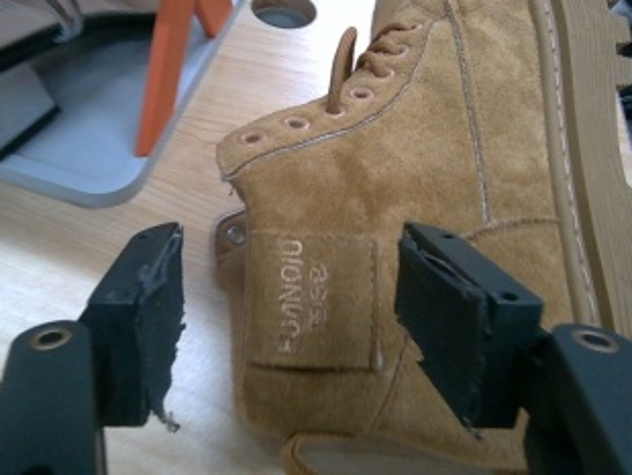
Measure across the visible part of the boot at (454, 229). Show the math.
Physical size: about 13.9 cm
Edges: (217, 229), (592, 229)
Apparent size = 592 - 217 = 375 px
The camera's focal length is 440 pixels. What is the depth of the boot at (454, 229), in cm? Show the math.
Distance from the camera = focal length * physical size / apparent size = 440 * 13.9 / 375 = 16.3 cm
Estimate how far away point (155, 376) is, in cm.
7.8
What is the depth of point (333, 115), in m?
0.156
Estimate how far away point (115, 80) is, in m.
0.262
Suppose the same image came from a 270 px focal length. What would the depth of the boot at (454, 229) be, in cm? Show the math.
Distance from the camera = focal length * physical size / apparent size = 270 * 13.9 / 375 = 10.0 cm
